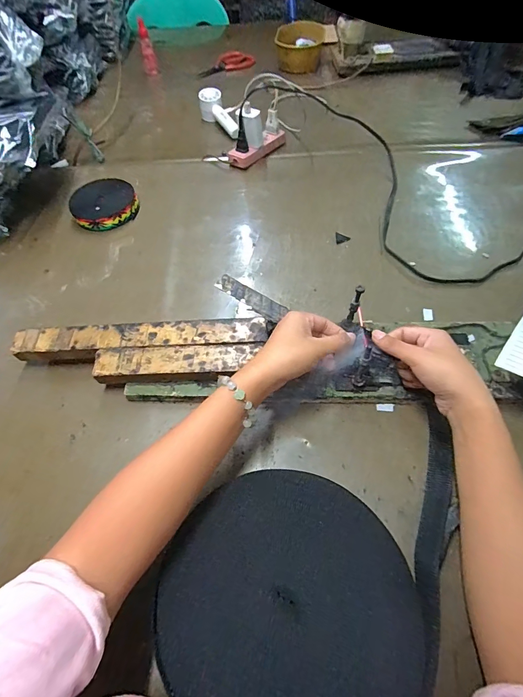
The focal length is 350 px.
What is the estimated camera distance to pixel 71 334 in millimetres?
455

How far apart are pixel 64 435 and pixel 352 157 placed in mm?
681

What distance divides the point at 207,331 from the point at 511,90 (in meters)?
0.983

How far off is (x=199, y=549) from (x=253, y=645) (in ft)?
0.288

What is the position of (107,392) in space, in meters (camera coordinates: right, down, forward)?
(-0.200, 0.058, 0.458)

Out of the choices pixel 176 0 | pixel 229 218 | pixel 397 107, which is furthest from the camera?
pixel 176 0

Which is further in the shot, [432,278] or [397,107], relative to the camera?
[397,107]

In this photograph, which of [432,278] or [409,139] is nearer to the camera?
[432,278]

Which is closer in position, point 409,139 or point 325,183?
point 325,183

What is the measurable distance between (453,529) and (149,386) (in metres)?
0.359

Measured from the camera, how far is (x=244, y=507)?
13.96 inches

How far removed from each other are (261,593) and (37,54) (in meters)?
0.836

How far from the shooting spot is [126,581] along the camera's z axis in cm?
26.7

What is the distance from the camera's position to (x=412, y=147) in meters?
0.758

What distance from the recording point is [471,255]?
21.25 inches

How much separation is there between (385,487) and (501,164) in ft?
2.240

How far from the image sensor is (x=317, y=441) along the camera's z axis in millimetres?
412

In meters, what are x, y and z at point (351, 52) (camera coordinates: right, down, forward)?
(0.239, -0.788, 0.939)

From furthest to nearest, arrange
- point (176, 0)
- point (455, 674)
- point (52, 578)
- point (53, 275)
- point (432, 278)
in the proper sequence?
1. point (176, 0)
2. point (53, 275)
3. point (432, 278)
4. point (455, 674)
5. point (52, 578)

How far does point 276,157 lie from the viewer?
0.737m

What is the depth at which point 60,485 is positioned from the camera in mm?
406

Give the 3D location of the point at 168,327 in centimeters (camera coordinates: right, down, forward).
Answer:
(-11.9, -2.6, 45.0)

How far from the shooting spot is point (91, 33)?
37.85 inches
